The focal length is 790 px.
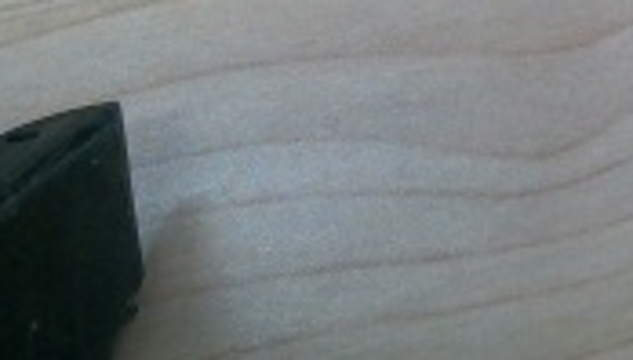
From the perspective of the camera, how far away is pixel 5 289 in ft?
0.234

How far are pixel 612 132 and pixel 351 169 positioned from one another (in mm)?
37

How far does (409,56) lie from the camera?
0.115m

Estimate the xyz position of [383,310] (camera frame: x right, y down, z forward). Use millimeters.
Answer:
(9, 17, 104)

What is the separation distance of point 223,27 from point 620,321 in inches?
2.78

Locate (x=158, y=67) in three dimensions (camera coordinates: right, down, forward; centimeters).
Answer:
(-2.3, -1.7, 12.0)

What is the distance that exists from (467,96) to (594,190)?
0.074 ft

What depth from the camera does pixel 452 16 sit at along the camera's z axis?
0.116 metres

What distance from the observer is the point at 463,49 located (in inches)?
4.50

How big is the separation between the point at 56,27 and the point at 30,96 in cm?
1.1

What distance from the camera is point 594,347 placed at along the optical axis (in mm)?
99

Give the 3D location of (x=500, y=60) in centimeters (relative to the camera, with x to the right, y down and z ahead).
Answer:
(2.7, -1.8, 11.3)

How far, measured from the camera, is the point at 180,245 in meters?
0.111

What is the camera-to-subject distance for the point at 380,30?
0.117 m

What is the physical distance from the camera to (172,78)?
0.119 meters

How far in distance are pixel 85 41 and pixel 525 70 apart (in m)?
0.065

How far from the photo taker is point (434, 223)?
4.20 inches

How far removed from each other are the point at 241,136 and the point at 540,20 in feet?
0.154
